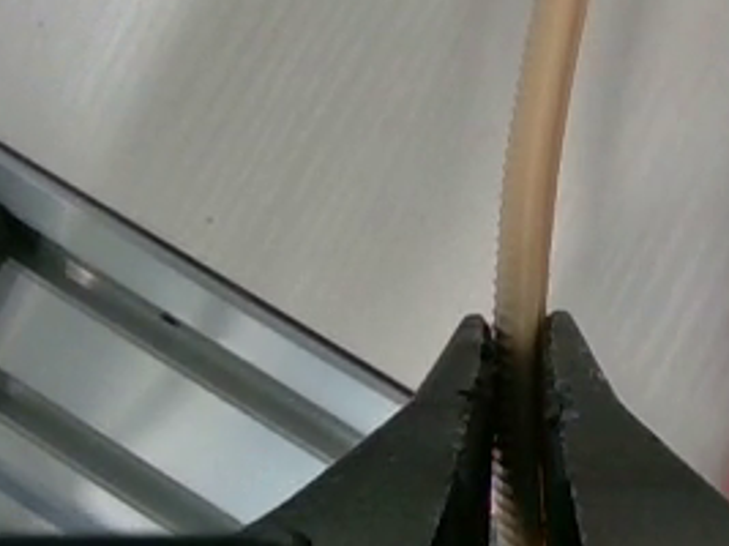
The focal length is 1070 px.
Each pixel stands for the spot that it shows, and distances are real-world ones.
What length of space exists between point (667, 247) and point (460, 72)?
5.6 cm

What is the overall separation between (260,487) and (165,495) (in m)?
0.021

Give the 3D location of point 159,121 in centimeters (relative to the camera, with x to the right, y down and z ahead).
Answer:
(-4.3, -3.3, 23.9)

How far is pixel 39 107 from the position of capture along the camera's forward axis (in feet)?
0.811

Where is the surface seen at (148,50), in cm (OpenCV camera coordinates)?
(-4.6, -4.9, 23.9)

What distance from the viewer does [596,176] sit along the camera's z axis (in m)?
0.212

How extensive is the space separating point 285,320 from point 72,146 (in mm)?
61

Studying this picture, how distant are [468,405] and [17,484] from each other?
16.6 cm

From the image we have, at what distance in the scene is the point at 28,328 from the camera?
24.9 centimetres

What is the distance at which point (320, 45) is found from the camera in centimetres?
22.8

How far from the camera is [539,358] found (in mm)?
128

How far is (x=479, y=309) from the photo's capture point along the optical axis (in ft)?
0.724

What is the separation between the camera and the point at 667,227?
209mm

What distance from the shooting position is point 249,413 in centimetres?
23.6

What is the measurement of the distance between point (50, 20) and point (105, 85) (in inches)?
0.78

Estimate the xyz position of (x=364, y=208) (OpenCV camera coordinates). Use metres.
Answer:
(0.001, -0.014, 0.227)

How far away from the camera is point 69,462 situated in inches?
9.73

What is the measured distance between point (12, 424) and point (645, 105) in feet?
0.503
